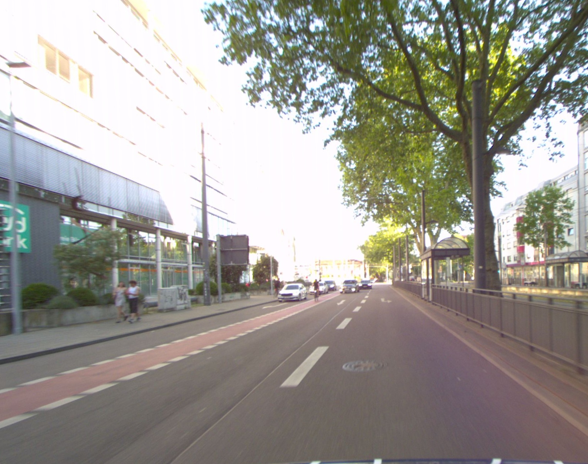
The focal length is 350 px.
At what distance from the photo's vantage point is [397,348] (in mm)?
7550

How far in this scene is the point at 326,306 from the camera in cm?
2227

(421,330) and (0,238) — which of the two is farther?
(0,238)

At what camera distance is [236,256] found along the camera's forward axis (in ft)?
88.8

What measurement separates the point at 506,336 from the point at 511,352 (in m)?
0.36

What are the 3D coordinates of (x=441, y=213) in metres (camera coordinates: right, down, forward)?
(8.96, -1.21, 20.25)

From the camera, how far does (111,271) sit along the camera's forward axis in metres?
18.4

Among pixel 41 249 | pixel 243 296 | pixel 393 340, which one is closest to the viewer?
pixel 393 340

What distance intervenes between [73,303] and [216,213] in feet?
101

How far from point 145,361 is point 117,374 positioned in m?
1.15

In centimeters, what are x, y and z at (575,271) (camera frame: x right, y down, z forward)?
(2420, 310, 2556)

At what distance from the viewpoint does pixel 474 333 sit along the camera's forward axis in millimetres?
7677

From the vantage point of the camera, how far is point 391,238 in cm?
5754

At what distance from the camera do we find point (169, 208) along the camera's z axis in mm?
37066

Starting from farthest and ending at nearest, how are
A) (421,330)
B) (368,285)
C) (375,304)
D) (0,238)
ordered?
(368,285) > (375,304) > (0,238) > (421,330)

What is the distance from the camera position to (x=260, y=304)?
87.6ft

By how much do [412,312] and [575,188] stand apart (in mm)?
45066

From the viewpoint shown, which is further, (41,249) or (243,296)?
(243,296)

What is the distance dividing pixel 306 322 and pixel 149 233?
1052 inches

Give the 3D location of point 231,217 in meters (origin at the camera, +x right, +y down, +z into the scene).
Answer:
(-7.57, -1.68, 51.31)

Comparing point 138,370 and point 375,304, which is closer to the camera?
point 138,370

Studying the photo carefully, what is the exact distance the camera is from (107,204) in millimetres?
29429

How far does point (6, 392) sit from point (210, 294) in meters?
19.0
